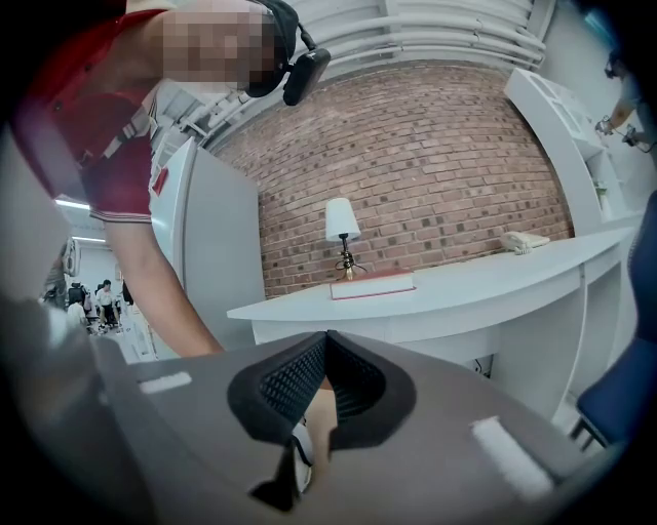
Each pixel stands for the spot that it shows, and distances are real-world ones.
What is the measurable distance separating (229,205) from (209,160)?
0.269 meters

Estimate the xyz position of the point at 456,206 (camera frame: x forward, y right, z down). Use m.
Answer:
(0.657, 0.667, -0.277)

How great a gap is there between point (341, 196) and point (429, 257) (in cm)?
59.1

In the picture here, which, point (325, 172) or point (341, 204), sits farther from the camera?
point (325, 172)

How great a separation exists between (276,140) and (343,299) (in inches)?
54.69

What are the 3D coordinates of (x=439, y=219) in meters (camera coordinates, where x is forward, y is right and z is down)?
(0.689, 0.571, -0.204)

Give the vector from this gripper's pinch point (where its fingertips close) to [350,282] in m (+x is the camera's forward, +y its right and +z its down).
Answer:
(0.207, 0.051, -0.005)

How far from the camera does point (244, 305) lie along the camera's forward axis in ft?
2.500

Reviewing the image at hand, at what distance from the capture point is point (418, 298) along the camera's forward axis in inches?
8.39

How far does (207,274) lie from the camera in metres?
0.580

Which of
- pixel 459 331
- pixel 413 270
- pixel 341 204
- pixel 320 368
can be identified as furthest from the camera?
pixel 413 270

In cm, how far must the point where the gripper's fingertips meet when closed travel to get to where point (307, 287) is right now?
82.9

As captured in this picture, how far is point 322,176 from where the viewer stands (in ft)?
3.001

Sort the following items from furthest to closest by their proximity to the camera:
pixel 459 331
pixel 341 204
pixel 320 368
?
pixel 341 204 → pixel 459 331 → pixel 320 368

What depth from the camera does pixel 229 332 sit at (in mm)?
625

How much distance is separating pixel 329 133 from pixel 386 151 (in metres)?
0.435

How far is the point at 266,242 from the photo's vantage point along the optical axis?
3.404ft

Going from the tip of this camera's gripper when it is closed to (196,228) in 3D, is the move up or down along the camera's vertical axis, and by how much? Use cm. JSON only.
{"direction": "up", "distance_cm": 18.9}

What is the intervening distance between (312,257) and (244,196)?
1.922 feet

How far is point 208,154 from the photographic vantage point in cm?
59.9

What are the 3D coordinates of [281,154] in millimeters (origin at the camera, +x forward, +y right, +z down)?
(1038, -366, -813)

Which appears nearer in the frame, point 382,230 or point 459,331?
point 459,331

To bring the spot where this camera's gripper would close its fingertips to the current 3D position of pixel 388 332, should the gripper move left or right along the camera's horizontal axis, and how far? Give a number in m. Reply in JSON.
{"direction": "right", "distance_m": 0.116}

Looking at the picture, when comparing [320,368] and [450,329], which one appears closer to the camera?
[320,368]

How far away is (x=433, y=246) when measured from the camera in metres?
0.698

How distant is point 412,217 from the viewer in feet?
2.424

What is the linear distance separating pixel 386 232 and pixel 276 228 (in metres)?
0.701
